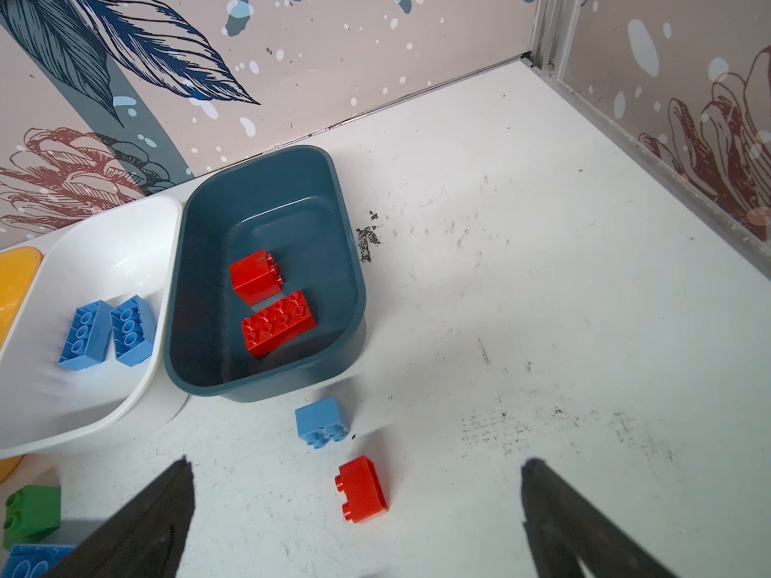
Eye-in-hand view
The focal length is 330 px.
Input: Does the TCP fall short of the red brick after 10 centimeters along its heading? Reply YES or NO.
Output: NO.
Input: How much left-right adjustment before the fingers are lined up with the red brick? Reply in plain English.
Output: The left/right gap between the gripper fingers and the red brick measures 0.5 centimeters right.
